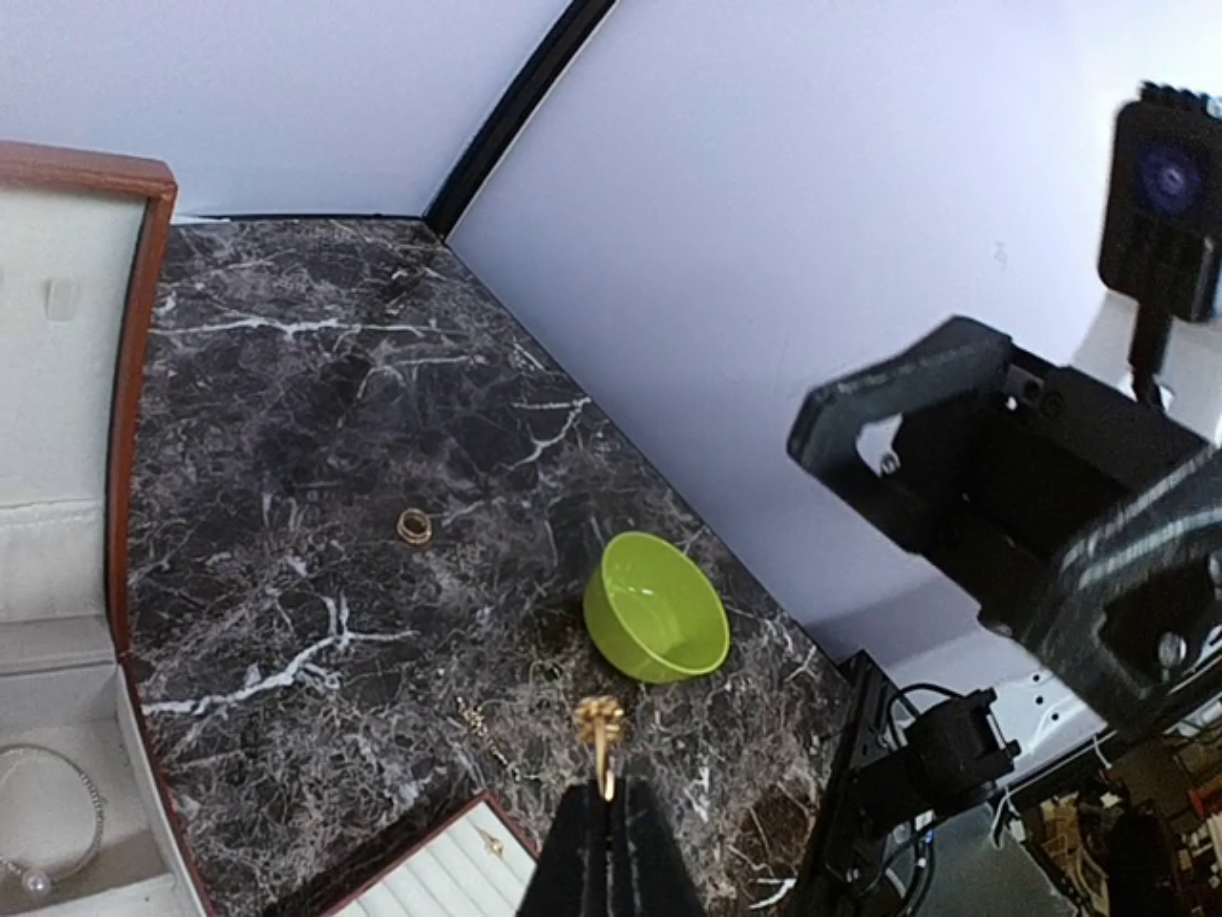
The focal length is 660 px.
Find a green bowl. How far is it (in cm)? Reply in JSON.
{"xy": [655, 616], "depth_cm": 47.7}
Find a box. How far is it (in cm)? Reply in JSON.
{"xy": [83, 214], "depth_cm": 12.5}
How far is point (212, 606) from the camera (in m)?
0.288
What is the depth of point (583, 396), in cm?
66.6
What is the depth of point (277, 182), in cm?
54.1
